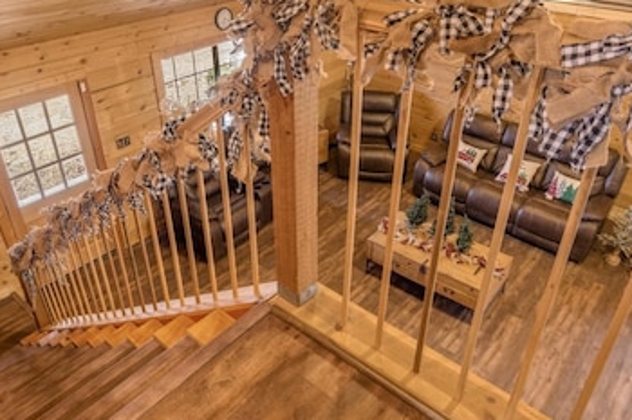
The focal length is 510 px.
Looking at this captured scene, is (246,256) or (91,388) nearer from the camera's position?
(91,388)

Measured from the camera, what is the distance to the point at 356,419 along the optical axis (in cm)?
144

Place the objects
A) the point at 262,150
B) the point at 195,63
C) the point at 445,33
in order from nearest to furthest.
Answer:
1. the point at 445,33
2. the point at 262,150
3. the point at 195,63

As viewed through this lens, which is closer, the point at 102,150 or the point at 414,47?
the point at 414,47

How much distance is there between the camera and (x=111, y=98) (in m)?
4.65

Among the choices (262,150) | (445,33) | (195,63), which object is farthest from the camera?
(195,63)

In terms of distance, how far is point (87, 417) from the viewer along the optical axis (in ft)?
5.64

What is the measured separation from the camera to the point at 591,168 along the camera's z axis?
880 millimetres

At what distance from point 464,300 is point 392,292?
616 mm

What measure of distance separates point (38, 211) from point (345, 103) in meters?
3.65

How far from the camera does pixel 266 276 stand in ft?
15.4

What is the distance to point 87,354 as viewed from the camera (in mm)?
3110

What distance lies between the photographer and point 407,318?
437cm

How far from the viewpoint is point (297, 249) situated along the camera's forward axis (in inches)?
65.7

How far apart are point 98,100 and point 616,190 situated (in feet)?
16.7

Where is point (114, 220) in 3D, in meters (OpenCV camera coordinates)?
(-0.99, 0.05, 2.47)

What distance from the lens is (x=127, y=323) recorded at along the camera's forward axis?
3.08m

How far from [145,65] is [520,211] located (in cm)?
396

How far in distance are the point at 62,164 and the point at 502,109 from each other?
4.55m

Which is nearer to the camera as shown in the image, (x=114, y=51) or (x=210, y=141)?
(x=210, y=141)

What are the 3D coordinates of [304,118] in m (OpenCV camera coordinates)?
(-0.04, -0.27, 1.46)

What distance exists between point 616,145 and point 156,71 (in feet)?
15.4

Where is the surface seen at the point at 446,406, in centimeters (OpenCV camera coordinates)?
(35, 52, 142)
